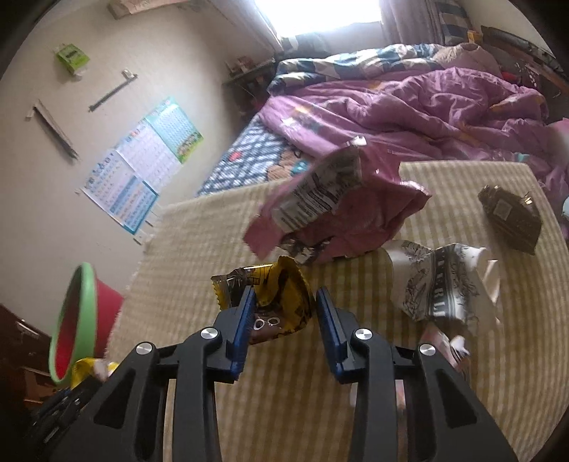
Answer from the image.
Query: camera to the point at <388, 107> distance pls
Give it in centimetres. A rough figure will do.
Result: 62 cm
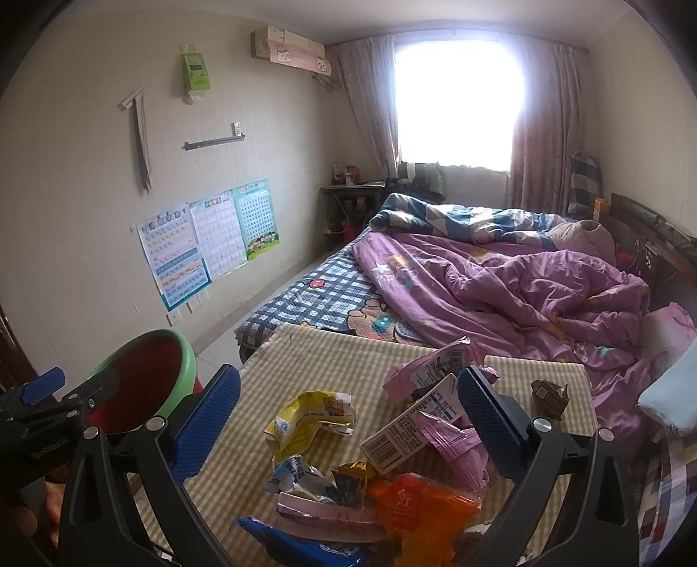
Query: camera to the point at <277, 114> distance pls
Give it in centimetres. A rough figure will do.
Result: 189 cm
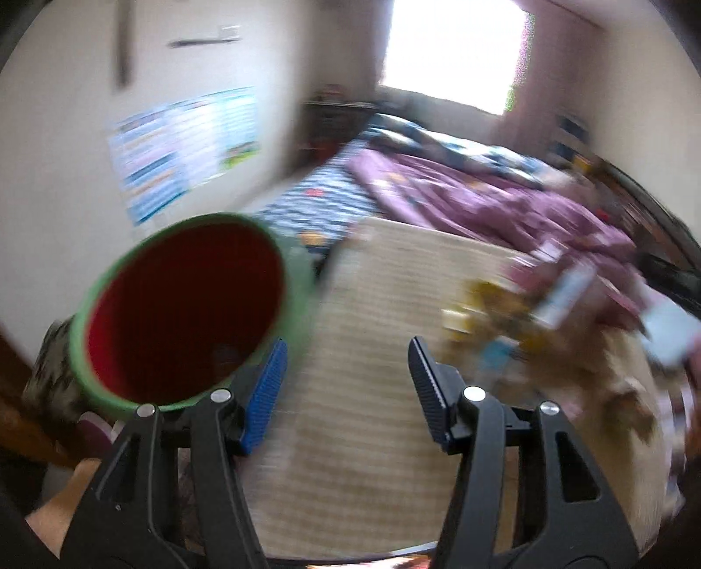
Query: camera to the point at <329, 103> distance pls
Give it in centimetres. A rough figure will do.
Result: 232 cm
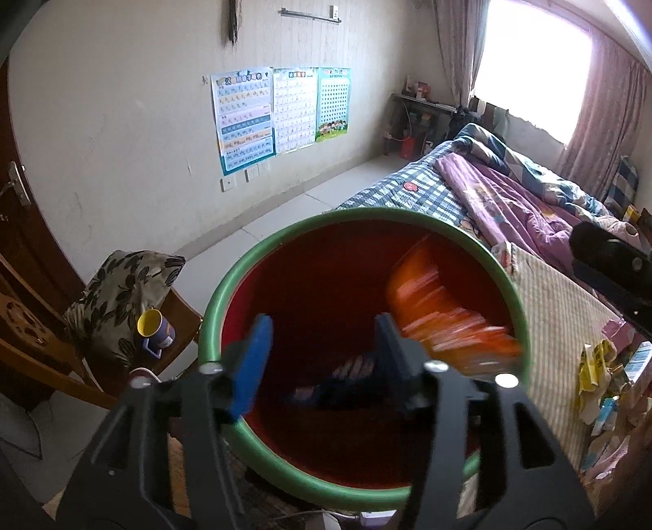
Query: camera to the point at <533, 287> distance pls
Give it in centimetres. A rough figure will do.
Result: 25 cm
